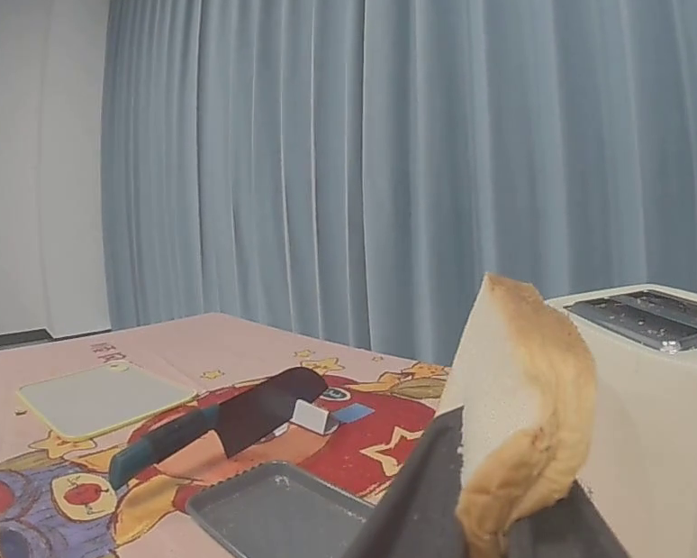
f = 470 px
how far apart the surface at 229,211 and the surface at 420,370 Best guess: 1616 millimeters.
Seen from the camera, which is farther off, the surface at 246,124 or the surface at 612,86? Probably the surface at 246,124.
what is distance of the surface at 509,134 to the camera About 1067 millimeters from the camera.
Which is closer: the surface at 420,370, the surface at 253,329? That's the surface at 420,370.
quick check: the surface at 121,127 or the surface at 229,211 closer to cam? the surface at 229,211
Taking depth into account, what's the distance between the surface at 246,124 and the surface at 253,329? Estimated: 1196 millimeters.
